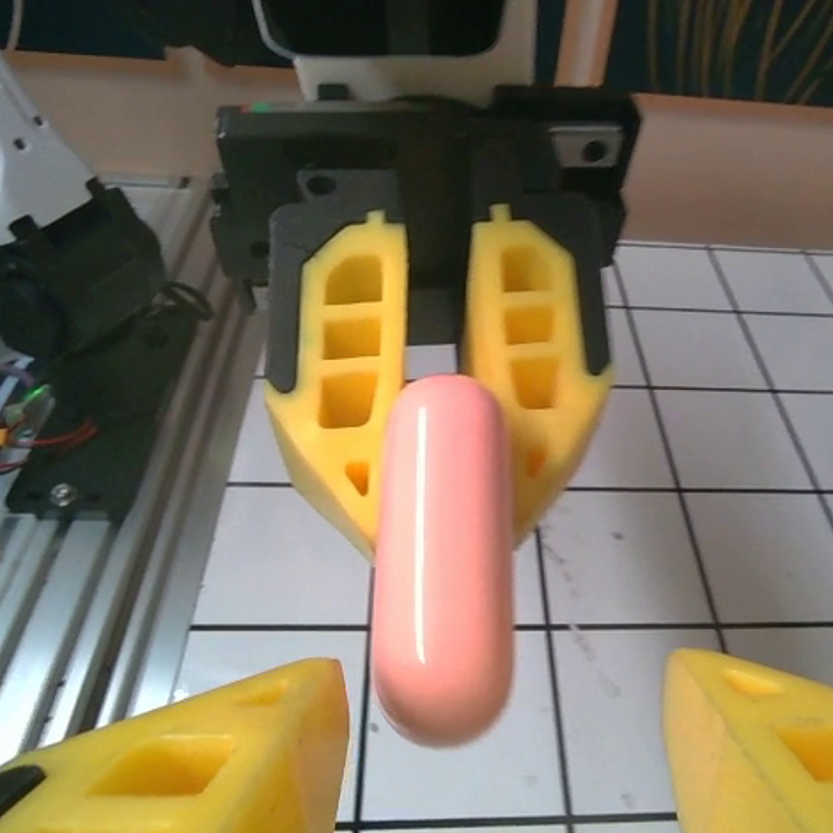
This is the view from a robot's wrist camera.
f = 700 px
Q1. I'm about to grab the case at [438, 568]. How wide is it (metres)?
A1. Somewhere near 0.020 m.

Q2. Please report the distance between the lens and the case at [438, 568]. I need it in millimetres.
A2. Roughly 98 mm.

